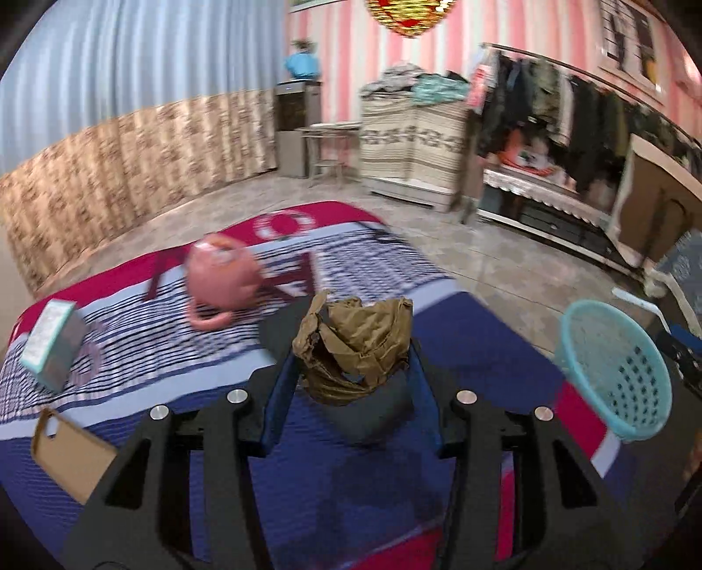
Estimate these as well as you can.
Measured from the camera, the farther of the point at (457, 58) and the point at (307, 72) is the point at (307, 72).
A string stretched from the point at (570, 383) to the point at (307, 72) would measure 2.9 m.
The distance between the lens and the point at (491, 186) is 1.6 m.
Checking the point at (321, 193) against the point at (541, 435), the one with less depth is the point at (541, 435).
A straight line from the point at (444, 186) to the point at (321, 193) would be 1.0 m long.
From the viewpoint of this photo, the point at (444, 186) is 1.8 m away.
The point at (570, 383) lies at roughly 0.2 m from the camera.
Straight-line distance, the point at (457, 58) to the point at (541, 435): 2.5 m.
